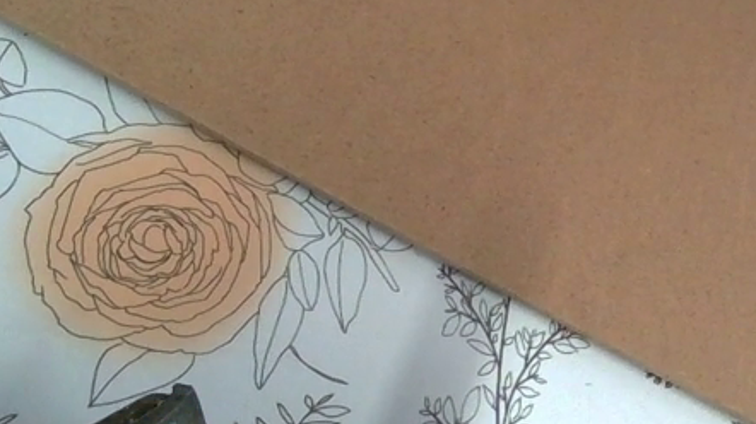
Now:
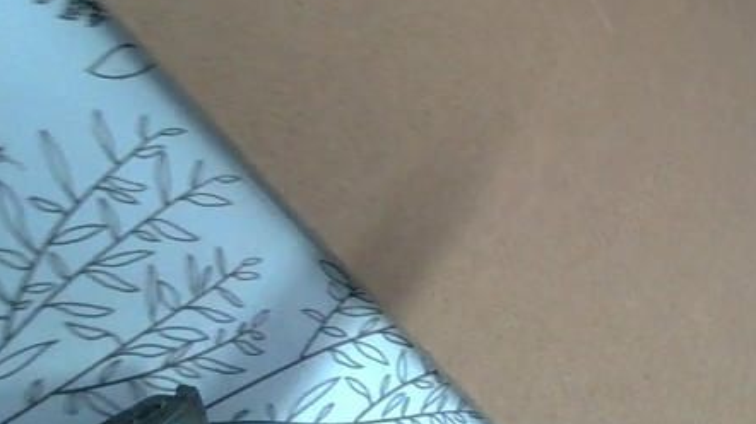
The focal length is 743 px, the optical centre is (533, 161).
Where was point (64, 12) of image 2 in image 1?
out of view
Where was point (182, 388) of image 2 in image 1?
on the gripper
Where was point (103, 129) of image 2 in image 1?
out of view
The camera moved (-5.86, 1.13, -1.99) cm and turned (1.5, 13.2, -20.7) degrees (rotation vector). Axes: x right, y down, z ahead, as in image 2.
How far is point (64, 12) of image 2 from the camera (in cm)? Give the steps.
Same point in image 1: out of view, so can't triangulate
Depth by eye ≈ 9.8 cm
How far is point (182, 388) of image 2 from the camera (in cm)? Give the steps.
Same point in image 1: it moves with the camera, so can't triangulate
Depth by eye ≈ 9.2 cm
